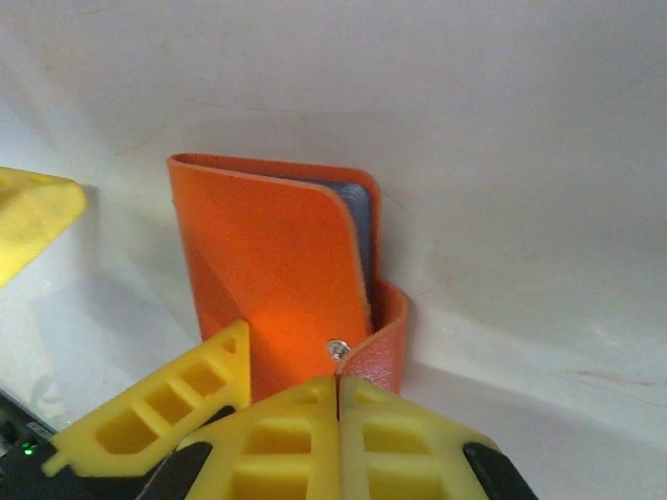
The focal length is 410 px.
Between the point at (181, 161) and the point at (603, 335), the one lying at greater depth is the point at (181, 161).
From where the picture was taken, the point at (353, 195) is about 10.2 cm away.
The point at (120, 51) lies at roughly 13.6 cm from the camera.
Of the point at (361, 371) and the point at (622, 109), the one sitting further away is the point at (361, 371).
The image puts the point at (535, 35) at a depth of 7.7 cm.
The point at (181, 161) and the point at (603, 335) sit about 13.0 cm from each other.
